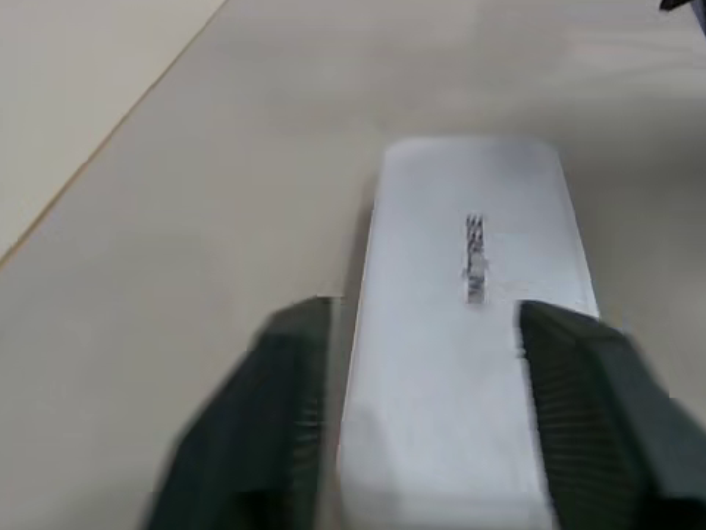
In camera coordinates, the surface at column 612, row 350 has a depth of 7.2 cm.
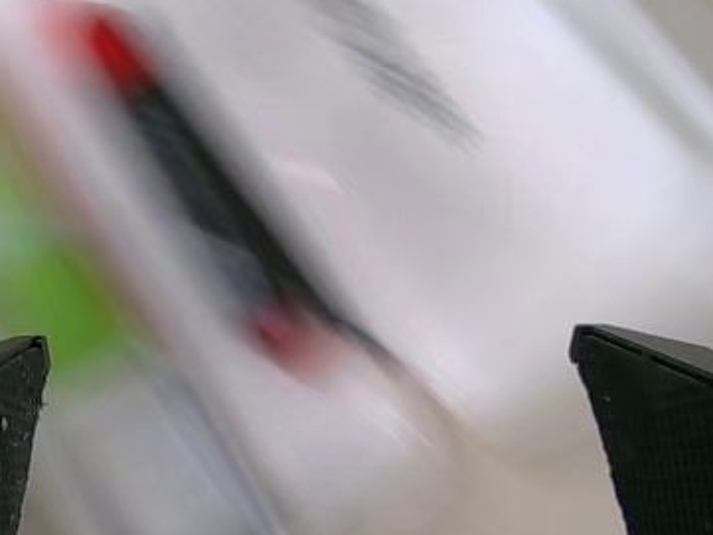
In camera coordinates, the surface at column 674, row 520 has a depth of 8.4 cm.
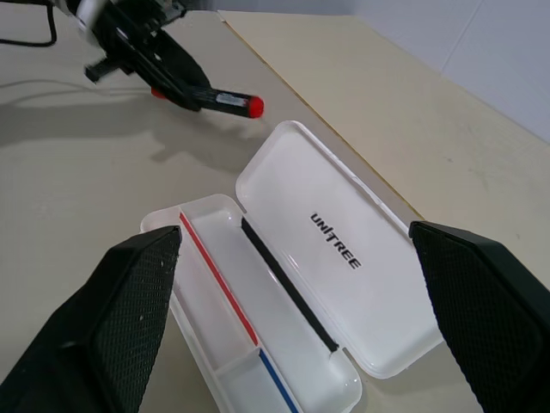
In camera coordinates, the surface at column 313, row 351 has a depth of 25.0 cm.
